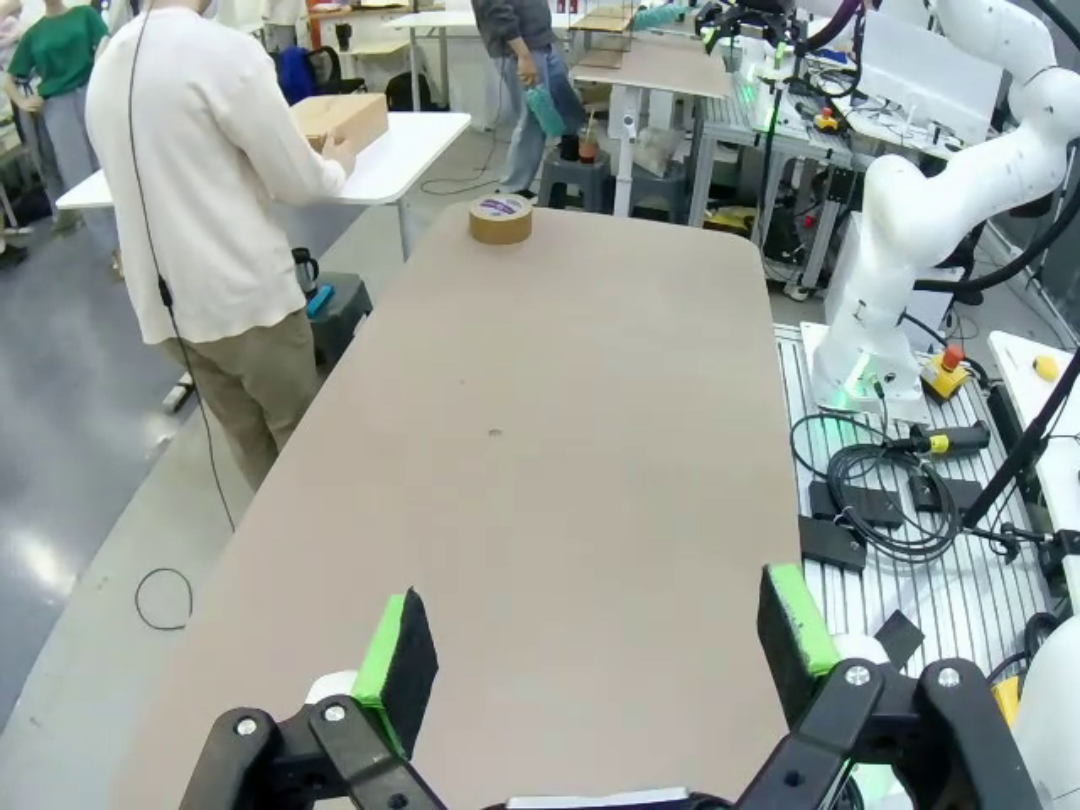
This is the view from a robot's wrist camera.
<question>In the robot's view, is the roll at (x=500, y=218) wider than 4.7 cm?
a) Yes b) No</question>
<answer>a</answer>
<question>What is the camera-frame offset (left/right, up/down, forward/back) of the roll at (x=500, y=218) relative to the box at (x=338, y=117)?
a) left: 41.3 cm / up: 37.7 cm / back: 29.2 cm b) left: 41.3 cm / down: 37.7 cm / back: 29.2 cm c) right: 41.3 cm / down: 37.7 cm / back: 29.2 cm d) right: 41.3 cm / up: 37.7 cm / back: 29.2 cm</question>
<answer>c</answer>
